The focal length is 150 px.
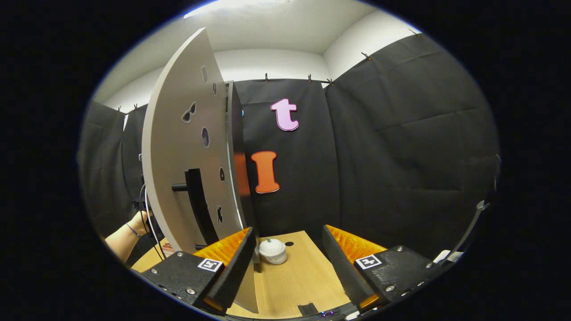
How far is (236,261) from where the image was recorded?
0.078 m

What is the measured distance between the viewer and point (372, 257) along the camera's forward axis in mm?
61

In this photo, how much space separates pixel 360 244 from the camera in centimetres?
8.6

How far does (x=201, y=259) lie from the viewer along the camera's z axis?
0.062 m

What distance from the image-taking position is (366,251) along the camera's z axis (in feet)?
0.250

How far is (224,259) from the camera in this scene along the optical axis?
0.076 meters
